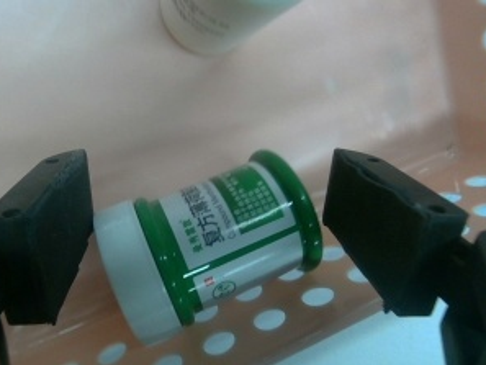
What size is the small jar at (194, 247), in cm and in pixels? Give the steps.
Real size ≈ 5.5 cm
Opposite edges: (112, 283), (308, 199)
Size in the image = √((308 - 112)² + (283 - 199)²) = 213 px
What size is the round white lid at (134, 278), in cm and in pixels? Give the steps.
Real size ≈ 3.7 cm
Opposite edges: (107, 208), (159, 339)
Size in the image = √((159 - 107)² + (339 - 208)²) = 141 px
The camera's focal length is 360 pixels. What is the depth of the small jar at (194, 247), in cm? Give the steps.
Distance = focal length · real size / size in the image = 360 · 5.5 / 213 = 9.3 cm
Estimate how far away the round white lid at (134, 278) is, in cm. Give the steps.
Distance = focal length · real size / size in the image = 360 · 3.7 / 141 = 9.4 cm
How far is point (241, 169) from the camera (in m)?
0.103
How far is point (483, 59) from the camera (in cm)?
11.9
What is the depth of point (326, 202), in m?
0.100
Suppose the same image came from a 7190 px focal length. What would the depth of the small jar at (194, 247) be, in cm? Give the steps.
Distance = focal length · real size / size in the image = 7190 · 5.5 / 213 = 185.7 cm
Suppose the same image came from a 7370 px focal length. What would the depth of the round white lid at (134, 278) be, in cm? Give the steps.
Distance = focal length · real size / size in the image = 7370 · 3.7 / 141 = 193.4 cm
